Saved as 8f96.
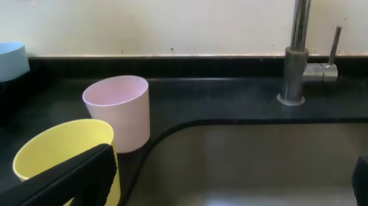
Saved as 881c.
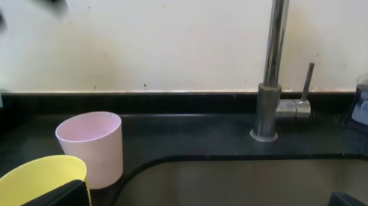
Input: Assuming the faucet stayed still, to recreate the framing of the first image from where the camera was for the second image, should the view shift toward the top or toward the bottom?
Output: toward the bottom
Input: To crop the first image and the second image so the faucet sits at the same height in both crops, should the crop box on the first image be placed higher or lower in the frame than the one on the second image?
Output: higher
